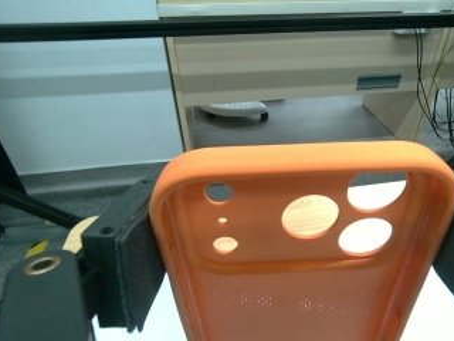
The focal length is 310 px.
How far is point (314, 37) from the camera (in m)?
1.25
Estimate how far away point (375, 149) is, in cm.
7.2
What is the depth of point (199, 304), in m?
0.10
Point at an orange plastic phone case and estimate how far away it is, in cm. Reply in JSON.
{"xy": [271, 280], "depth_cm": 9.4}
